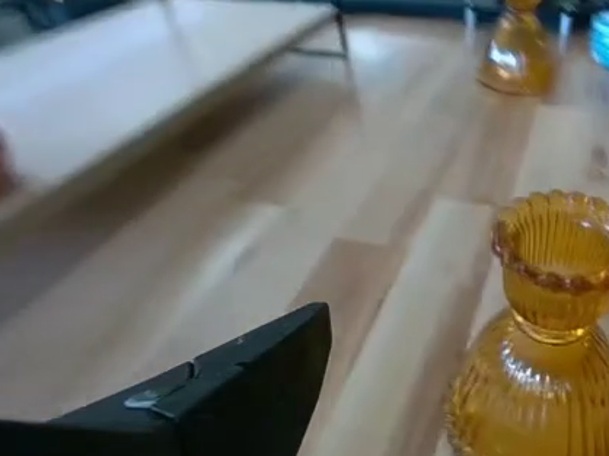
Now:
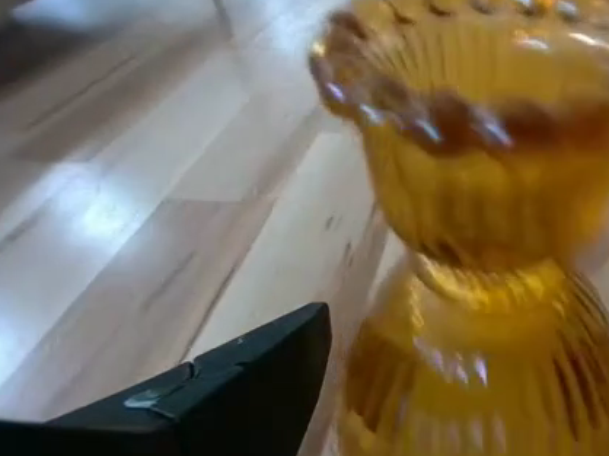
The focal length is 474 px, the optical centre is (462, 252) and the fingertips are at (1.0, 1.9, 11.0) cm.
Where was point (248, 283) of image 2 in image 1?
[393, 307]
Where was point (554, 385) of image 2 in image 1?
[578, 387]
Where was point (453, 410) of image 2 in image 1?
[521, 397]
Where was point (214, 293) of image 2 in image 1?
[371, 316]
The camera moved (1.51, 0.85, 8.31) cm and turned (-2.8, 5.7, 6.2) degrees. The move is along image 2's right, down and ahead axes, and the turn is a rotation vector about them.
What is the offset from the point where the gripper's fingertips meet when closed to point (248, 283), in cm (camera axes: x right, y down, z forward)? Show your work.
In image 1: (393, 307)
Lens distortion: small
With the camera's turn undone = (393, 307) rotated by (2.8, -5.7, -6.2) degrees = (350, 294)
Disparity in x = 350 - 248 = 102 px
Pixels from centre = 350 - 462 = -112 px
Depth = (focal length × move right - pixels from centre × move ahead) / disparity = (474 × 1.51 - (-112) × 8.31) / 102 = (715.74 - (-930.72)) / 102 = 1646.46 / 102 = 16.1 cm
Right of the camera = (x - centre x) × depth / focal length = (248 - 462) × 16.1 / 474 = -7.3 cm
Down from the camera = (y - centre y) × depth / focal length = (283 - 252) × 16.1 / 474 = 1.1 cm
Offset = (right, down, depth) - fingertips = (-7.3, 1.1, 16.1) - (1.0, 1.9, 11.0) = (-8.3, -0.8, 5.1) cm
Is that point where the fingertips would close? no
